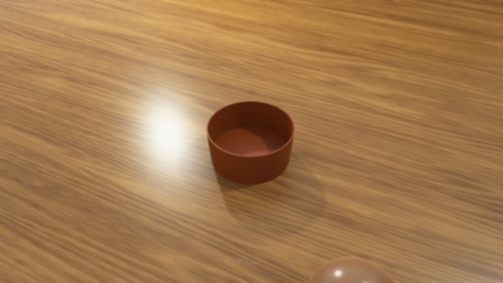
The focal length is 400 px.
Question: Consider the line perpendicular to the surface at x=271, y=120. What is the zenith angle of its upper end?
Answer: 86 degrees

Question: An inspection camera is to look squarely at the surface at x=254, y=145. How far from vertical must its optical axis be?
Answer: 0 degrees

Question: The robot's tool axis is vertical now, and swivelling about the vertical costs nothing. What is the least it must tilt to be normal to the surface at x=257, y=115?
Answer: 87 degrees

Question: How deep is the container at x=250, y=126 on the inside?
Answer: 1.4 in

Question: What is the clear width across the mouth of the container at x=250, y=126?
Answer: 3.5 in

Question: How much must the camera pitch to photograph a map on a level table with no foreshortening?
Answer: 49 degrees

